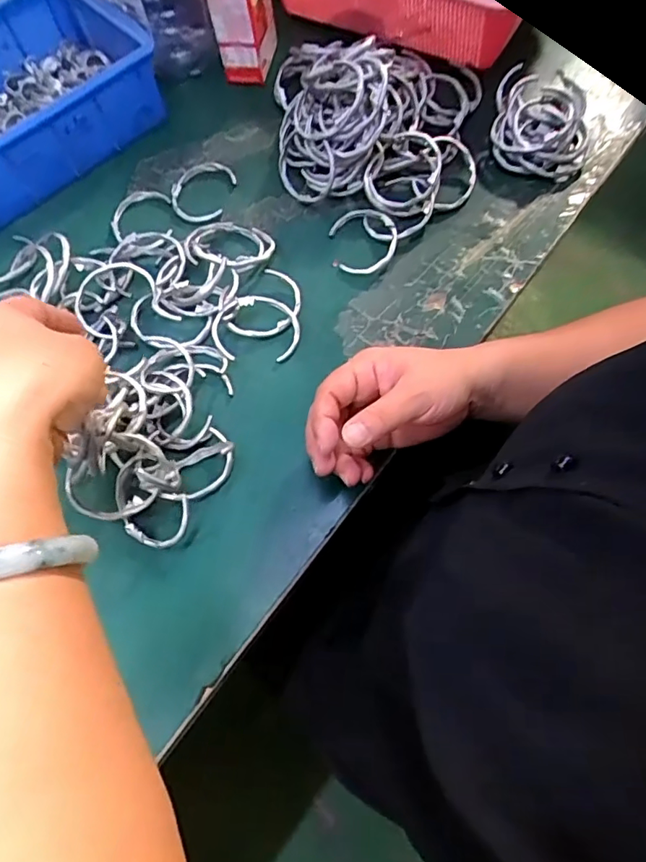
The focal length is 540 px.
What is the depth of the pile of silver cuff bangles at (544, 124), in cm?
50.5
